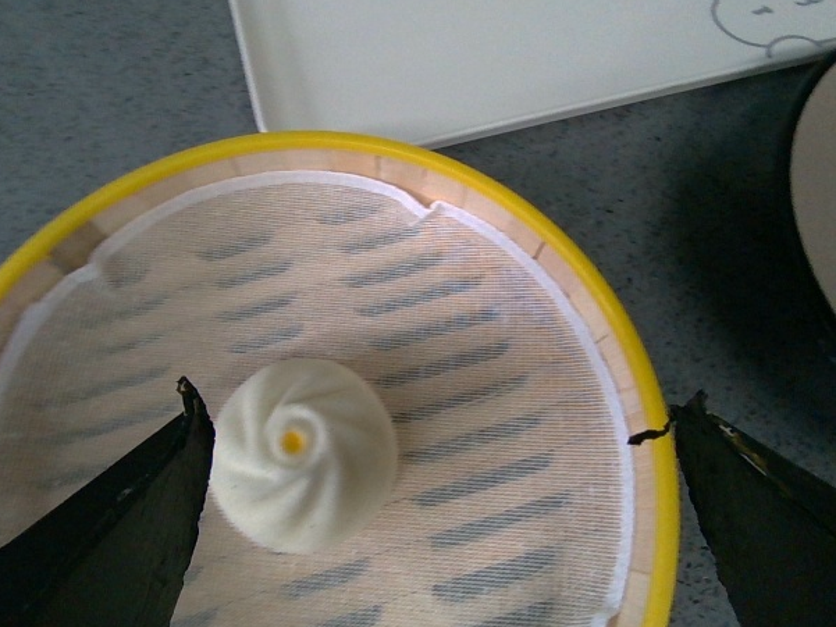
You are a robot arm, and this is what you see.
The up/down move of the end effector in its own frame that lines it up with the bun seen at (x=303, y=452) is 4.1 cm down.
Along the gripper's pointing direction, the bun seen at (x=303, y=452) lies ahead of the fingertips by 3.4 cm.
The in-plane displacement between the gripper axis and the tray seen at (x=502, y=35) amounts to 5.2 cm right and 4.7 cm up.
The horizontal offset in the image from the tool tip to the bun seen at (x=303, y=452) is 3.3 cm left.
